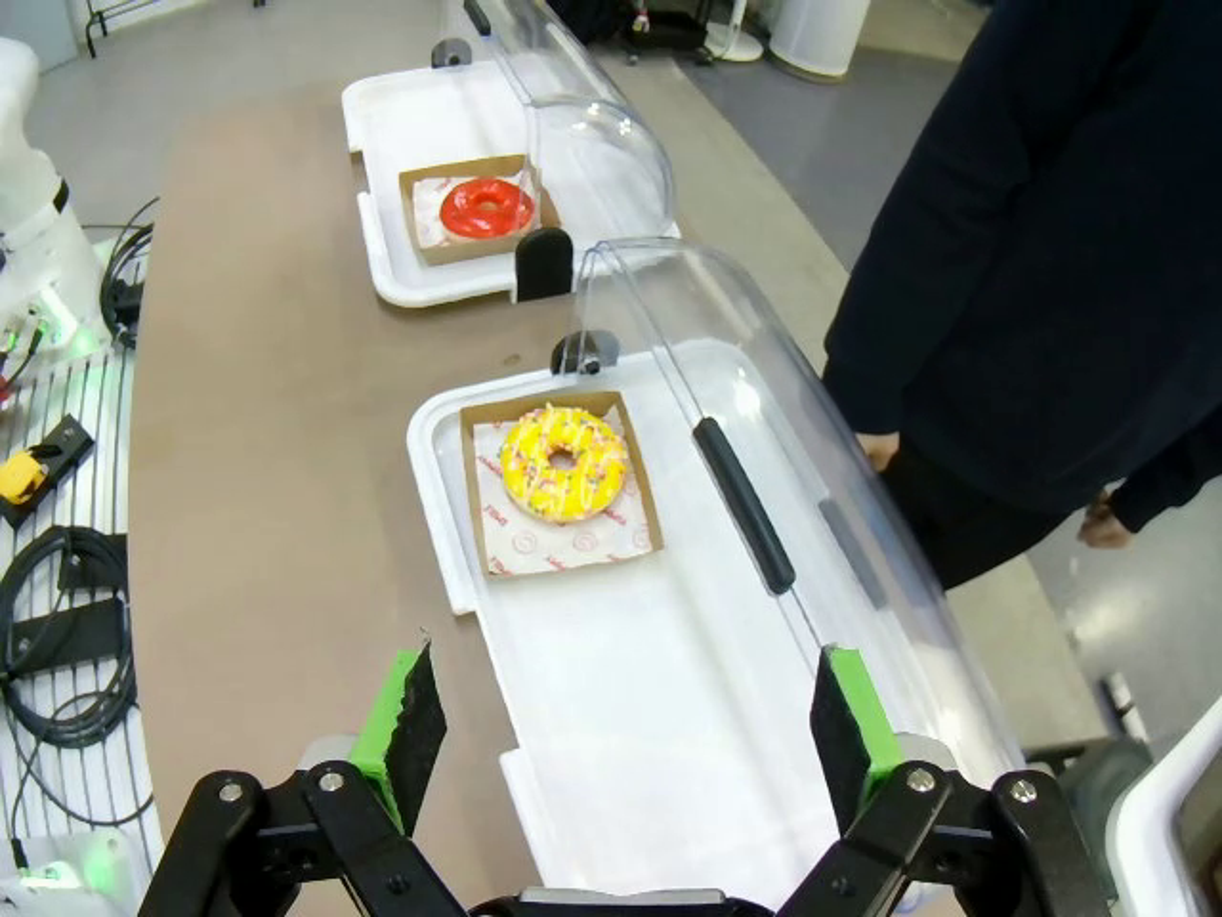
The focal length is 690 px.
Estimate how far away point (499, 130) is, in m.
0.760
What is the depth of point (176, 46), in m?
2.470
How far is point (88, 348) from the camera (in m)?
0.702
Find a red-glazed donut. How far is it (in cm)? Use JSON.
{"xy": [485, 209], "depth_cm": 64.2}
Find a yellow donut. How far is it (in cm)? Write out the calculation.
Location: (558, 495)
Opposite edges: (506, 436), (617, 492)
Size in the image = √((617 − 506)² + (492 − 436)²) = 124 px
Physical size ≈ 9.3 cm
Depth = focal length × physical size ÷ size in the image = 690 × 9.3 ÷ 124 = 51.8 cm
